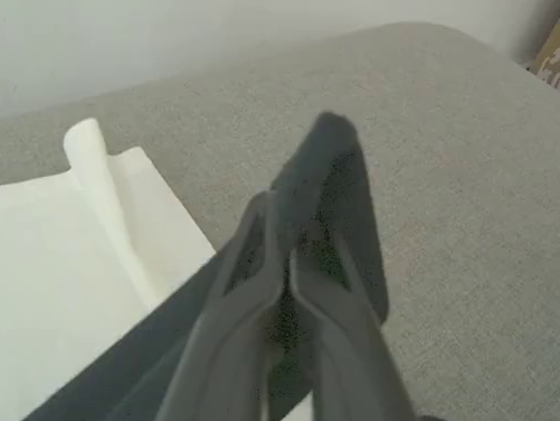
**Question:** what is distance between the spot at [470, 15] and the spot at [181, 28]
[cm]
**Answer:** 51.5 cm

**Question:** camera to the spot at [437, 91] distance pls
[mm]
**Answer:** 458 mm

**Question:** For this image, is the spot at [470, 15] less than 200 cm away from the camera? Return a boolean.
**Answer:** true

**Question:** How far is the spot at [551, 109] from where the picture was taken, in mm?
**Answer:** 477 mm

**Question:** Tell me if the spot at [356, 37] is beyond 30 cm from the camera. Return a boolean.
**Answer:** true

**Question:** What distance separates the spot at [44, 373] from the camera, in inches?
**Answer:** 9.8 in

